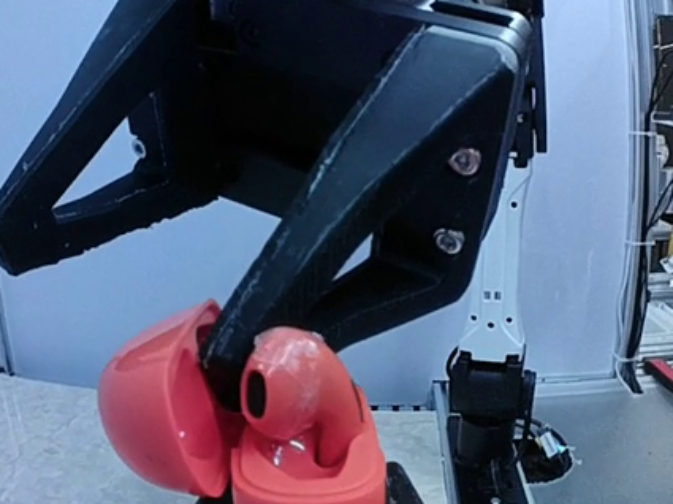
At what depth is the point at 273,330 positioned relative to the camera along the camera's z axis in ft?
0.250

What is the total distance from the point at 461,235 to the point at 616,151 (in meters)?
0.708

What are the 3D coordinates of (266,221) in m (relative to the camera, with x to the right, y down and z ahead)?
(-0.097, -0.043, 0.776)

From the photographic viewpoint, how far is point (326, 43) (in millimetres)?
122

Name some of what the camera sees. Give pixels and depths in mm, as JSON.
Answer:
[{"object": "red earbud", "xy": [293, 392], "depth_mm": 69}, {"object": "case", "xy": [304, 503], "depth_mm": 61}]

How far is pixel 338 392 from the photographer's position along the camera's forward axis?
0.240ft

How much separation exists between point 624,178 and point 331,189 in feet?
2.486

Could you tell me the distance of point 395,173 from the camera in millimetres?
91

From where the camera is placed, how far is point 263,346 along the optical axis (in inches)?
2.87

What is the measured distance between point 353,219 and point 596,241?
29.59 inches

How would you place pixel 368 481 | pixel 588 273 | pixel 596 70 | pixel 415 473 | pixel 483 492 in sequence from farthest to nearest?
pixel 588 273 > pixel 596 70 > pixel 415 473 > pixel 483 492 > pixel 368 481

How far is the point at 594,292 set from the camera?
0.760m

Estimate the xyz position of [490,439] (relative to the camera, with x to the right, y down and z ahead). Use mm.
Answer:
(163, 199, 558)

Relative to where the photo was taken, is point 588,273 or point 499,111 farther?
point 588,273

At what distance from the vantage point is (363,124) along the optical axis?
9.5 cm

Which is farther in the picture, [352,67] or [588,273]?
[588,273]

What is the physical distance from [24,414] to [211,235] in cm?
37.9

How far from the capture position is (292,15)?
12.2cm
